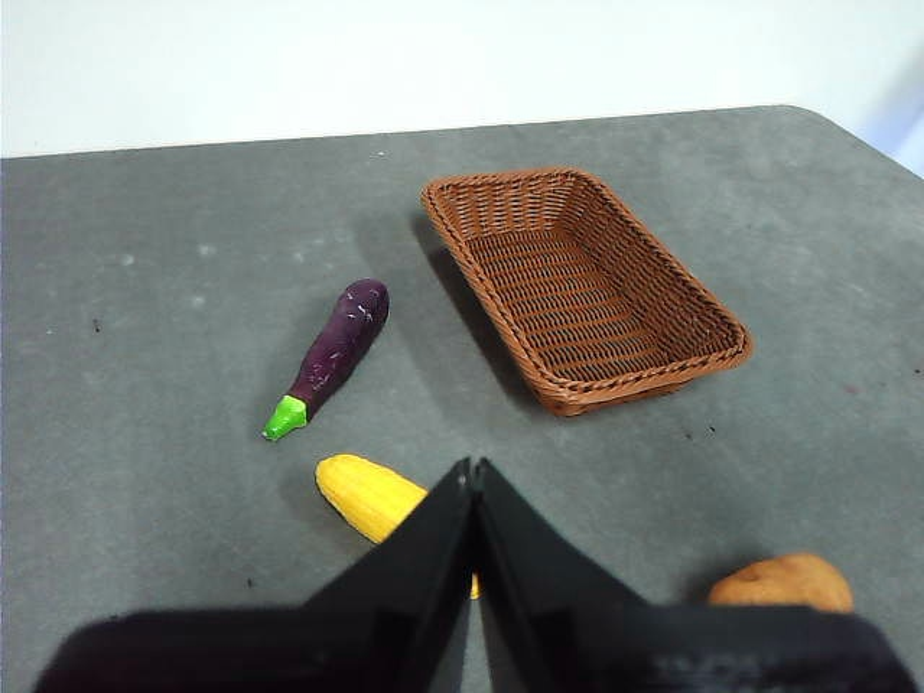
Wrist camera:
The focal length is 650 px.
Operator: which one's farther from the fingertips, the eggplant or the yellow vegetable?
Robot: The eggplant.
Operator: quick one: in the image, would the potato go down or up to get to the eggplant?
Robot: Up.
Operator: Does a forward move of 400mm leave the gripper's fingertips short of the potato?
Robot: No.
Operator: Seen from the wrist camera, is moving the eggplant toward the potato a move to the right or to the left?
Robot: Right.
